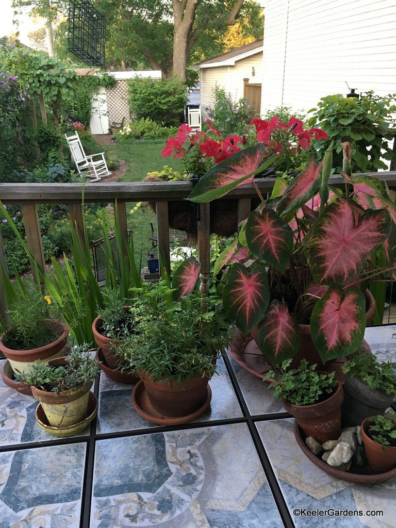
What's the depth of the terracotta saucer at (261, 362) in this frame in cm?

191 cm

What's the depth of the large leaf with pink center at (231, 174) in this frame in cm?

163 cm

What's the depth of point (360, 130) in this frame in cm?

313 cm

What's the depth of point (132, 411) in this frame in cm?

181 cm

What's the depth of the wooden railing post at (203, 246) in this frame in cm?

229 cm

